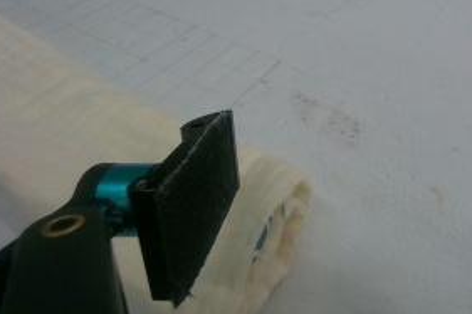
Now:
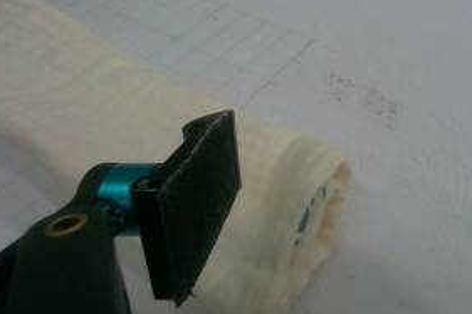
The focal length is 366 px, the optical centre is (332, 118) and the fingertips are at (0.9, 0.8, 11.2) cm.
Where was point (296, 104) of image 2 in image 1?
[262, 124]
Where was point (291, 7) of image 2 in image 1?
[260, 29]
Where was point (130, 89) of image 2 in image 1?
[94, 110]
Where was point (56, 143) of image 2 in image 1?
[15, 165]
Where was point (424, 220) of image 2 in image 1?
[382, 236]
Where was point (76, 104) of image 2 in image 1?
[38, 126]
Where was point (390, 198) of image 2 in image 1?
[350, 215]
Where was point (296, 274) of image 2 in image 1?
[254, 291]
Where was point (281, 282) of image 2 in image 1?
[238, 299]
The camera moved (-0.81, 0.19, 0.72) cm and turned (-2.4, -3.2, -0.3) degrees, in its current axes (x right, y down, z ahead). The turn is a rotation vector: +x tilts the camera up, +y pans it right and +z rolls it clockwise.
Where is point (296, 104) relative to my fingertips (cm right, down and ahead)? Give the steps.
Same point in image 1: (262, 124)
Lens distortion: small
Corrected for the turn = (262, 124) rotated by (2.4, 3.2, 0.3) degrees = (283, 108)
Parallax in x = 283 - 296 = -13 px
Pixels from centre = 283 - 332 = -49 px
Depth = (focal length × move right - pixels from centre × move ahead) / parallax = (366 × (-0.81) - (-49) × 0.72) / (-13) = (-296.46 - (-35.28)) / (-13) = -261.18 / (-13) = 20.1 cm
Right of the camera = (x - centre x) × depth / focal length = (296 - 332) × 20.1 / 366 = -2.0 cm
Down from the camera = (y - centre y) × depth / focal length = (104 - 118) × 20.1 / 366 = -0.8 cm
From the fingertips = (right, down, depth) - fingertips = (-2.0, -0.8, 20.1) - (0.9, 0.8, 11.2) = (-2.9, -1.6, 8.9) cm
Would the fingertips close on that exact spot? no
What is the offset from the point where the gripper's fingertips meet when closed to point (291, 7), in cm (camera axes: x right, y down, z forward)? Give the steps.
Same point in image 1: (260, 29)
Lens distortion: small
Corrected for the turn = (260, 29) rotated by (2.4, 3.2, 0.3) degrees = (281, 13)
Parallax in x = 281 - 291 = -10 px
Pixels from centre = 281 - 332 = -51 px
Depth = (focal length × move right - pixels from centre × move ahead) / parallax = (366 × (-0.81) - (-51) × 0.72) / (-10) = (-296.46 - (-36.72)) / (-10) = -259.74 / (-10) = 26.0 cm
Right of the camera = (x - centre x) × depth / focal length = (291 - 332) × 26.0 / 366 = -2.9 cm
Down from the camera = (y - centre y) × depth / focal length = (7 - 118) × 26.0 / 366 = -7.9 cm
From the fingertips = (right, down, depth) - fingertips = (-2.9, -7.9, 26.0) - (0.9, 0.8, 11.2) = (-3.8, -8.7, 14.8) cm
Would the fingertips close on that exact spot? no
